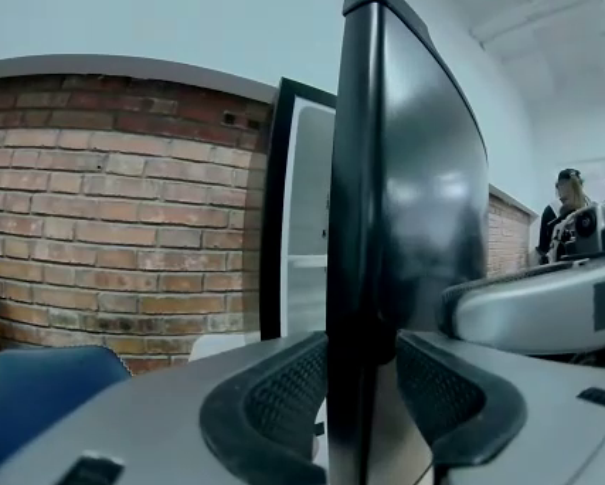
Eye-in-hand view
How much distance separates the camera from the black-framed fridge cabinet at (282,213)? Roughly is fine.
23 cm.

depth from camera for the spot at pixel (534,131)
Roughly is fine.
143 cm.

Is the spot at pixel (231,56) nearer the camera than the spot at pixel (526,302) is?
No.

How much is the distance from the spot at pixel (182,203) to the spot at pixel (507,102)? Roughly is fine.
250 cm.

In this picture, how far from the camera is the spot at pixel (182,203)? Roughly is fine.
57 cm.

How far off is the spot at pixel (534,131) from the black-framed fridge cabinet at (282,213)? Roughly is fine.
334 cm.

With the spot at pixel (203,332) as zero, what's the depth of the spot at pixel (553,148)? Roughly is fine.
67 cm.

